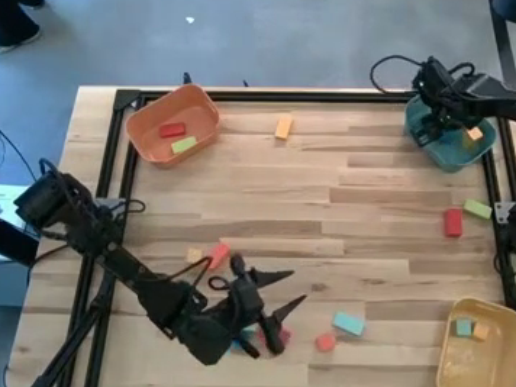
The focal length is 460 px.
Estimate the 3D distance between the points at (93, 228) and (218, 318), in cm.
24.7
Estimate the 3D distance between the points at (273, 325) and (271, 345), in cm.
3.4
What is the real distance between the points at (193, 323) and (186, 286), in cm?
9.5
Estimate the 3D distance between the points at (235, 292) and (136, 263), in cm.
15.8
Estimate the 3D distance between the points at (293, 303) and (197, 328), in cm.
18.6
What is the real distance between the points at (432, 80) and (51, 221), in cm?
70.6
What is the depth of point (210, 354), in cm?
67.2
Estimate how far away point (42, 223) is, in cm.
66.5
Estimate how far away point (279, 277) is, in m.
0.819
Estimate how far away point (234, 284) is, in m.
0.739
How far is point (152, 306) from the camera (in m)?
0.722
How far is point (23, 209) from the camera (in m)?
0.663
